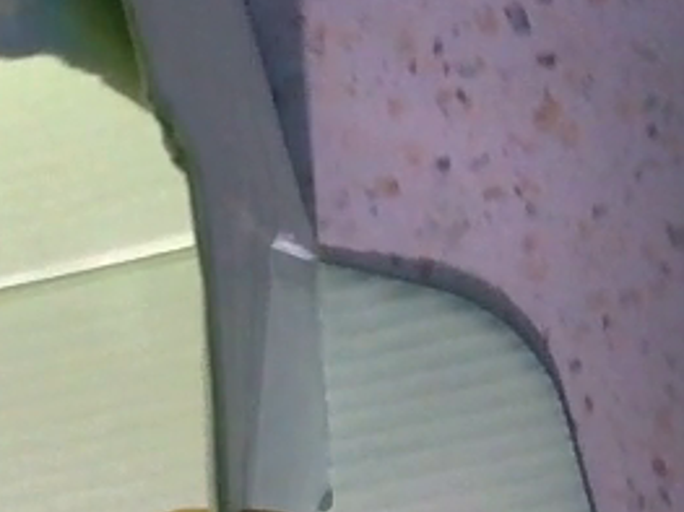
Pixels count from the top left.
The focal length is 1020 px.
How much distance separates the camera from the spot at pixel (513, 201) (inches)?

roughly 6.1 in

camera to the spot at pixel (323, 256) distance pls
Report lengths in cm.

roughly 15.7 cm

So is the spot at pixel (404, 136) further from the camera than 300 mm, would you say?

no

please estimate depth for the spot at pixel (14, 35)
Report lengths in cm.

roughly 6.2 cm

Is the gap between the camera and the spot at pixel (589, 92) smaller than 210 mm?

yes

